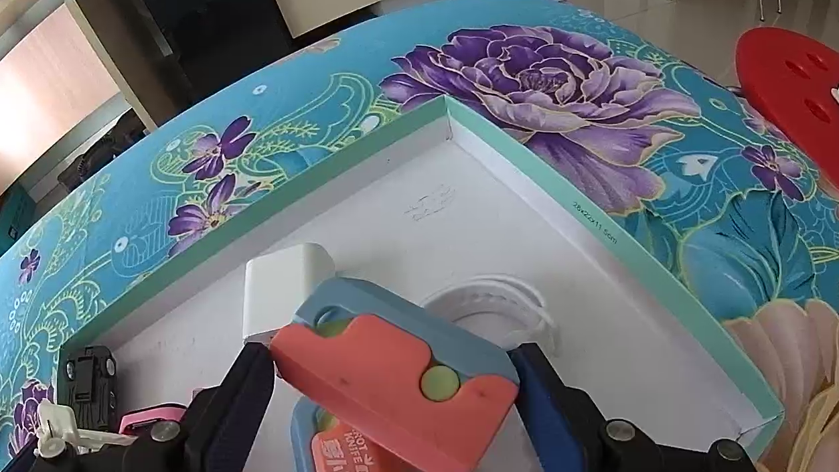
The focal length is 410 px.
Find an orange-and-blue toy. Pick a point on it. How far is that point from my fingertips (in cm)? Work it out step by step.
Where the fingertips would meet: pixel (391, 355), depth ≈ 12.9 cm
Orange-and-blue toy: pixel (432, 391), depth ≈ 10.2 cm
Forward = object depth − fingertip depth = 10.2 − 12.9 = -2.7 cm
Right of the fingertips ≈ 1.0 cm
Down from the fingertips ≈ 0.2 cm
Distance = √(forward² + right² + down²) = √((-2.7)² + 1.0² + 0.2²) = 2.9 cm
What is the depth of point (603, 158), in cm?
20.1
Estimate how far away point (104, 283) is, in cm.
25.6
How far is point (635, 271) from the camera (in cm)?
14.6
